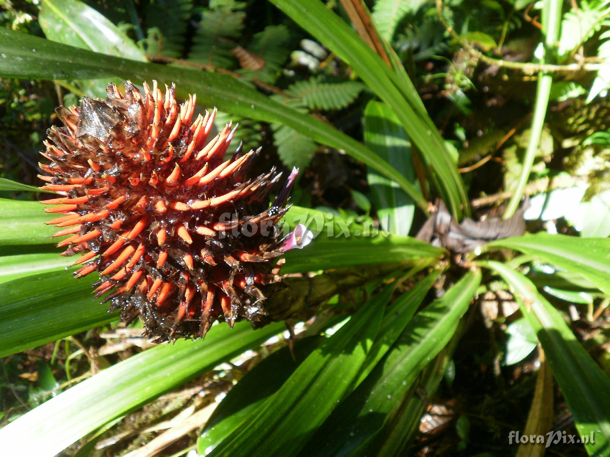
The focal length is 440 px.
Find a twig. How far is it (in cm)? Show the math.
Pixel: (540, 65)
Endpoints: (478, 57), (601, 67)
Span in the image = sqrt((601 - 478)**2 + (67 - 57)**2) = 123 px
Actual span ~ 12.3 cm
Distance = focal length * actual span / span in the image = 440 * 12.3 / 123 = 44.0 cm
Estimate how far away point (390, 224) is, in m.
0.500
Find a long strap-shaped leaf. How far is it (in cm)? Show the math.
Pixel: (285, 368)
Endpoints: (197, 441), (439, 273)
Span in the image = sqrt((439 - 197)**2 + (441 - 273)**2) = 295 px
Actual span ~ 24.5 cm
Distance = focal length * actual span / span in the image = 440 * 24.5 / 295 = 36.5 cm
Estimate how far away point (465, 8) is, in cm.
49.8
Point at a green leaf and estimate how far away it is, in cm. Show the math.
Pixel: (356, 252)
Endpoints: (285, 257), (441, 249)
Span in the image = sqrt((441 - 285)**2 + (257 - 249)**2) = 156 px
Actual span ~ 13.4 cm
Distance = focal length * actual span / span in the image = 440 * 13.4 / 156 = 37.8 cm
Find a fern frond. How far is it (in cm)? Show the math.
Pixel: (325, 93)
Endpoints: (286, 92), (358, 93)
Span in the image = sqrt((358 - 286)**2 + (93 - 92)**2) = 72 px
Actual span ~ 8.4 cm
Distance = focal length * actual span / span in the image = 440 * 8.4 / 72 = 51.3 cm
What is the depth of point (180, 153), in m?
0.257
